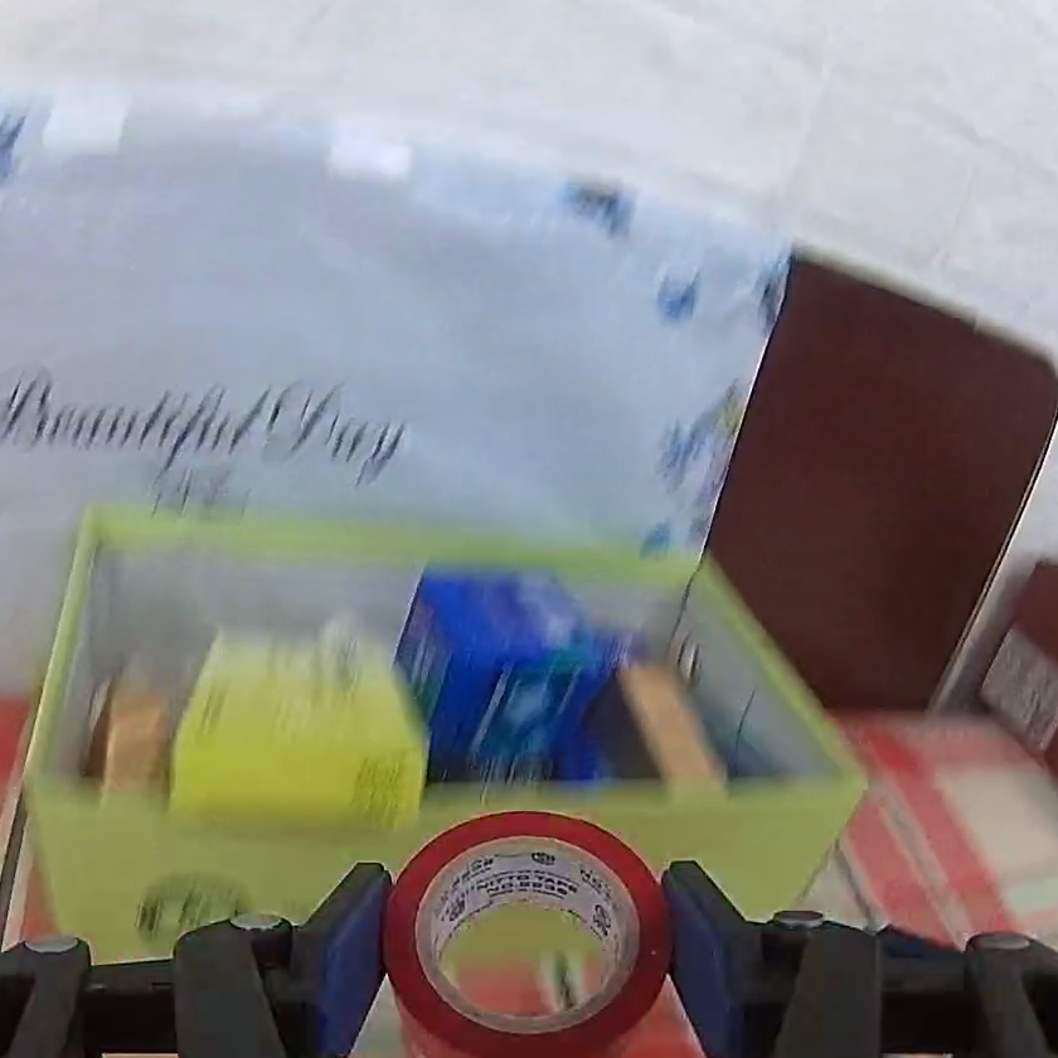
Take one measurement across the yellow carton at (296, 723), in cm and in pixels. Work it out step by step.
True size ≈ 6.7 cm
Endpoints: (179, 719), (423, 728)
Apparent size = √((423 - 179)² + (728 - 719)²) = 244 px
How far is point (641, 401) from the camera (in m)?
0.393
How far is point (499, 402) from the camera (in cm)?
37.5
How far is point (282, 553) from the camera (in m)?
0.381
